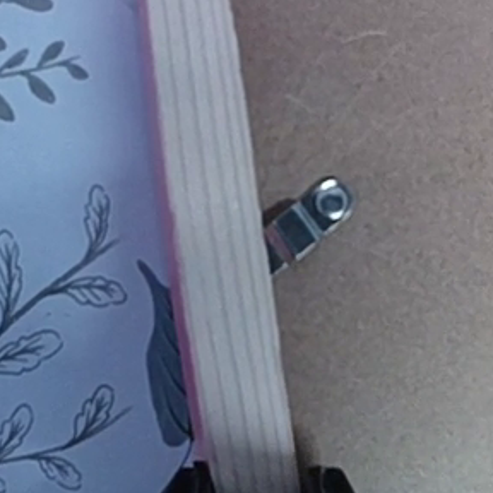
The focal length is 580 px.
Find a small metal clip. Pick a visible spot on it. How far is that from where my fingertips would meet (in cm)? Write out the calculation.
Where the fingertips would meet: pixel (260, 492), depth ~ 9.4 cm
Small metal clip: pixel (295, 226), depth ~ 11.0 cm
Ahead = object depth - fingertip depth = 11.0 - 9.4 = 1.6 cm
Right of the fingertips ~ 0.7 cm
Down from the fingertips ~ -4.6 cm
Total distance = sqrt(ahead**2 + right**2 + down**2) = sqrt(1.6**2 + 0.7**2 + (-4.6)**2) = 4.9 cm
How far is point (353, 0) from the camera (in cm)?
11.9
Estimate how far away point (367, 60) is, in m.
0.118
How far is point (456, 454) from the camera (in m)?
0.113
